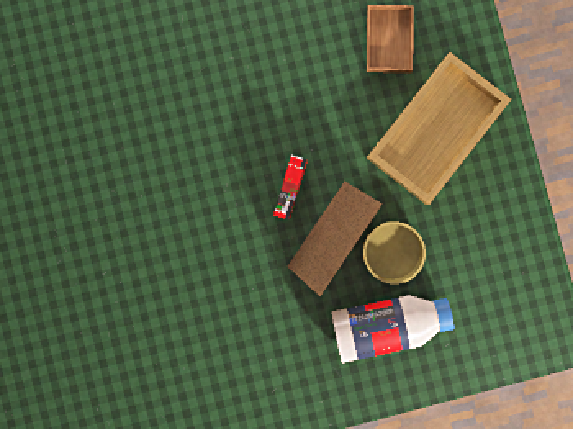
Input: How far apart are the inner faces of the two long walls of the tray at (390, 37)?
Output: 4.1 cm
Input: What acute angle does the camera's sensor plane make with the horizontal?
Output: 3°
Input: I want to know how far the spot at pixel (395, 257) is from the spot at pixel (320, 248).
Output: 7.6 cm
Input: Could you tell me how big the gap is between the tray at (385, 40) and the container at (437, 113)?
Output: 1.7 cm
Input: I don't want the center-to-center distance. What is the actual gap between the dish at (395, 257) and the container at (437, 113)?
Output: 2.7 cm
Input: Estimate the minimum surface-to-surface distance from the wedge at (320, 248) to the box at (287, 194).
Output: 2.4 cm
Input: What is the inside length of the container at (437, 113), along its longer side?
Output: 11.4 cm
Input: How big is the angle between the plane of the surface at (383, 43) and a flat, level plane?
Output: 0°
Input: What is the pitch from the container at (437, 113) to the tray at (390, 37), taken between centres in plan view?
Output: 10.1 cm
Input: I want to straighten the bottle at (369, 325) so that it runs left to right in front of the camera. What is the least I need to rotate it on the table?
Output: 12°
